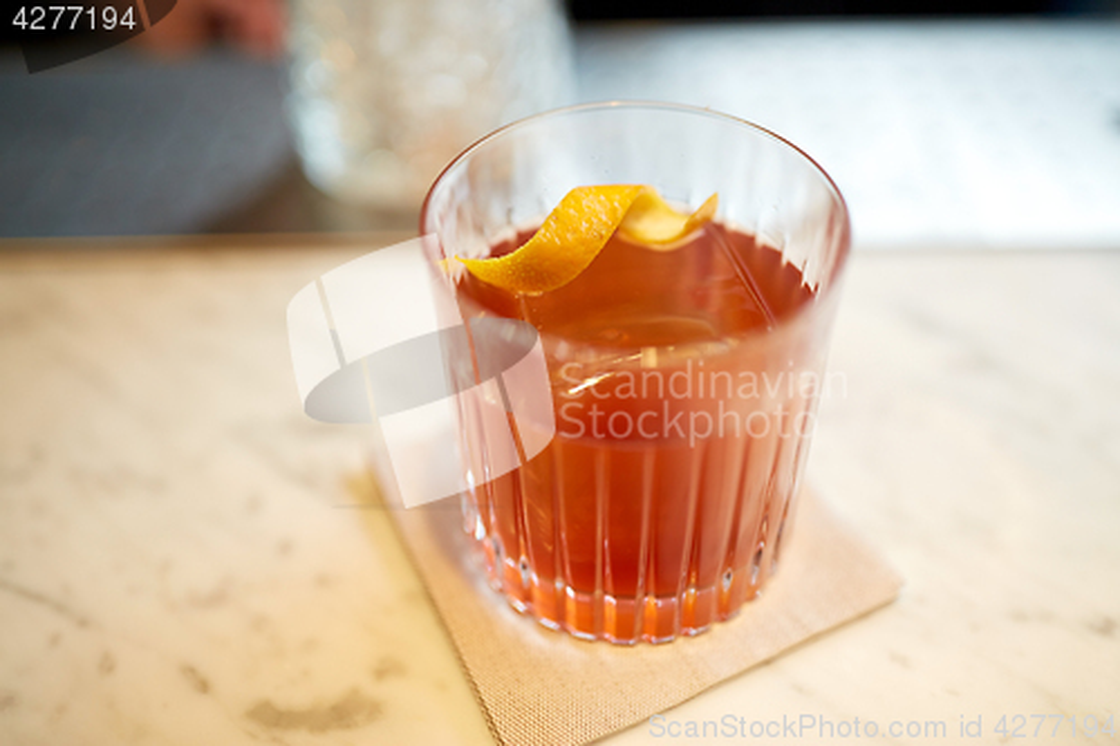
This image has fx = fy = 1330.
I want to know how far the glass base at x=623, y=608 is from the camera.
roughly 29.6 cm
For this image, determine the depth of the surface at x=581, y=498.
roughly 27.9 cm
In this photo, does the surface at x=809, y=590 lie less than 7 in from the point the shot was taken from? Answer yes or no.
no
